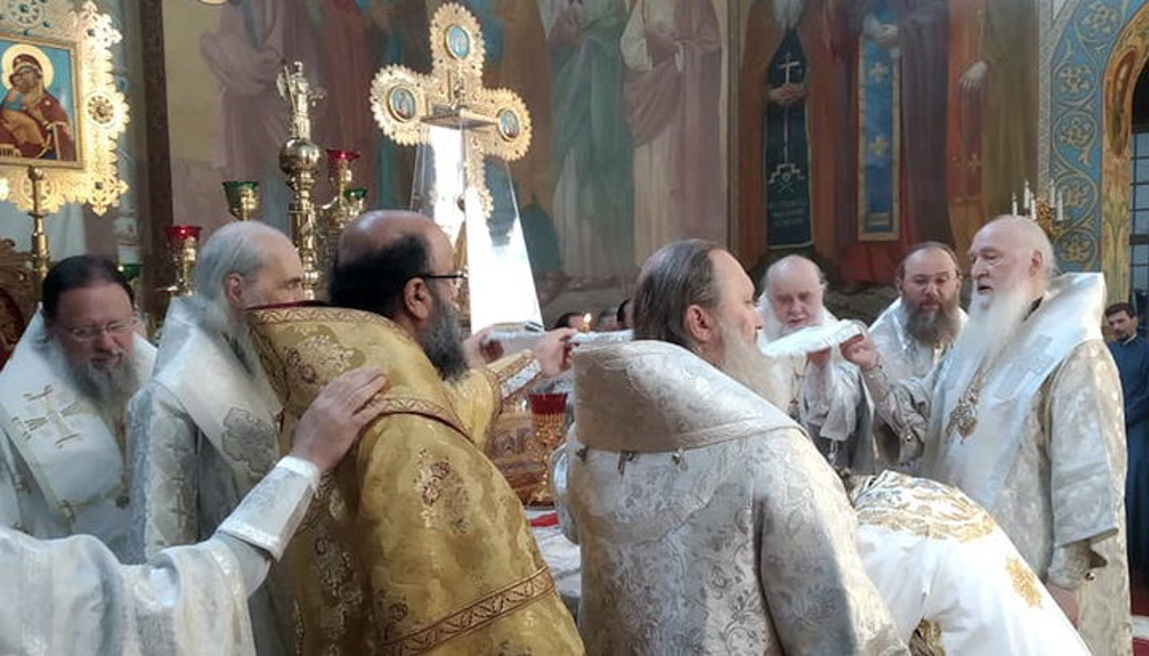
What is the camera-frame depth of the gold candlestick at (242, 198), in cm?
420.3
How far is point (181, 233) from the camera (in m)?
4.152
